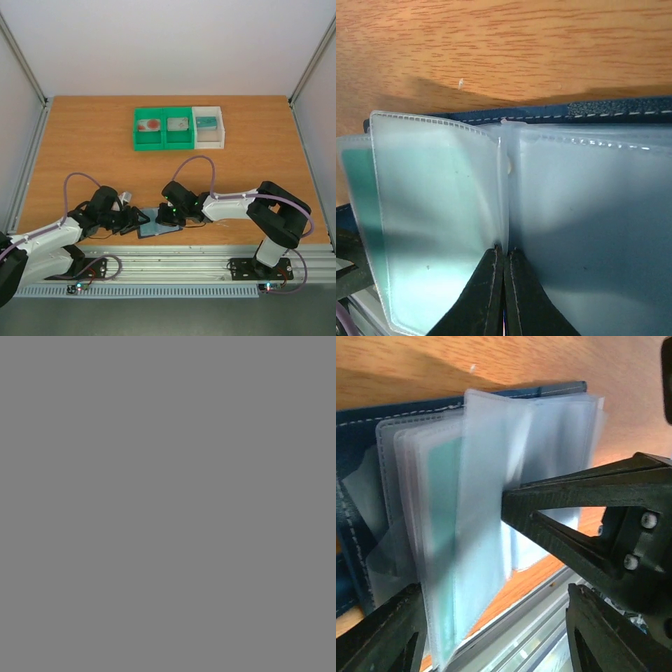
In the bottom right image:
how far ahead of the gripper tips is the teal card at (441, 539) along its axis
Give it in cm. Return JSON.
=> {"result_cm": 1.1}
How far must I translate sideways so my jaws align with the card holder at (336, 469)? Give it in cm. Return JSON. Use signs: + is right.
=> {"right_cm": -4.4}
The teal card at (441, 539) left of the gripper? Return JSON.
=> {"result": true}
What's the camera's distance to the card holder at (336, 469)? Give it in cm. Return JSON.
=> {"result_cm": 7.5}
